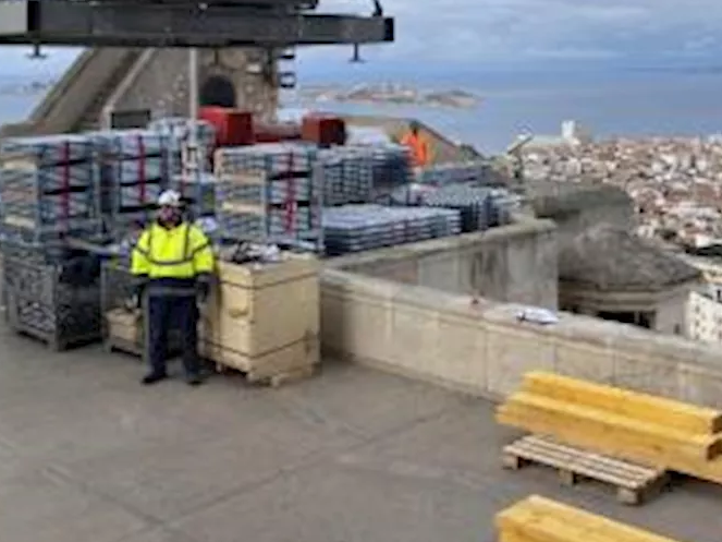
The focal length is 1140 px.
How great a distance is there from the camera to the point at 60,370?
38.5ft

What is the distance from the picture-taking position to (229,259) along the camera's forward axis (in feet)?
37.0

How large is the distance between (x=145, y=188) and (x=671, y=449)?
753cm

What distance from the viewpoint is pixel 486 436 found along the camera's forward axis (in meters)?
9.47

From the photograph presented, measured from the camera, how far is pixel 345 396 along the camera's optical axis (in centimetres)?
1061

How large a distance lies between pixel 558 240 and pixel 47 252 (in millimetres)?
9908

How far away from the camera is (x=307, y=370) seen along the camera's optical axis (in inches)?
444

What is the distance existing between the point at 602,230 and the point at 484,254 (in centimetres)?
773

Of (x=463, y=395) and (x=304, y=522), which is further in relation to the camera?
(x=463, y=395)

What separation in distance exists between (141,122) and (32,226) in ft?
57.4

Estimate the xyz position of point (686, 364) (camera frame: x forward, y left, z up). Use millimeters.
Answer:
(8833, -2506, -722)

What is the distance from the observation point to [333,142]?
73.0ft

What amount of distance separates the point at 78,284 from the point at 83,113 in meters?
20.4

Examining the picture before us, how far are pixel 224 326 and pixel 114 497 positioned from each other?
3220 millimetres

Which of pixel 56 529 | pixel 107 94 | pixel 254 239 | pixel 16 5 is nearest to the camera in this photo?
pixel 16 5

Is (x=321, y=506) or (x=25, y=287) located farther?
(x=25, y=287)

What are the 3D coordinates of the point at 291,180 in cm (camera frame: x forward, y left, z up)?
(1270, 78, 101)

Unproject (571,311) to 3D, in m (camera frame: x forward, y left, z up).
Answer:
(20.95, -3.85, -0.74)

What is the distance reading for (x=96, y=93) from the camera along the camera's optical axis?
105 feet

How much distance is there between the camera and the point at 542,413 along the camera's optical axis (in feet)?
29.2

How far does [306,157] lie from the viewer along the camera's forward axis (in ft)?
42.0

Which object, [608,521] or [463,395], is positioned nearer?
[608,521]

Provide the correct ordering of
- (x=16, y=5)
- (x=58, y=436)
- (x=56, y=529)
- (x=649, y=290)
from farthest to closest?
(x=649, y=290) → (x=58, y=436) → (x=56, y=529) → (x=16, y=5)
